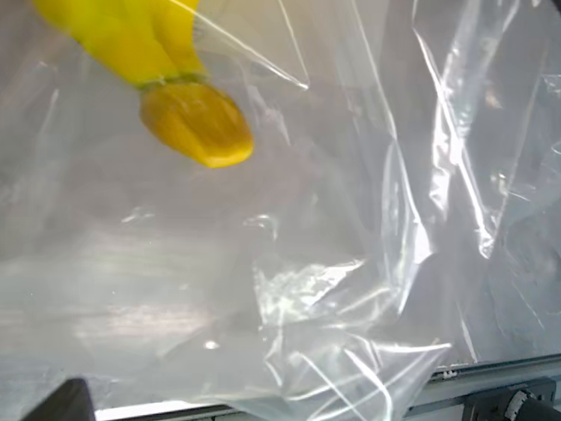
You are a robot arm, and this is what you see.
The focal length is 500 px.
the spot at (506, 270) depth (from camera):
51.3 cm
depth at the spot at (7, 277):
24.3 cm
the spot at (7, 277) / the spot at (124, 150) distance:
6.9 cm
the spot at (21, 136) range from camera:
23.1 cm
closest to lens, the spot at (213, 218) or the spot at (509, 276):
the spot at (213, 218)
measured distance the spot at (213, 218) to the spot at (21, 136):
10.4 cm
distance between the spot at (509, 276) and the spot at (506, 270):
0.9 cm
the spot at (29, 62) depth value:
22.5 cm
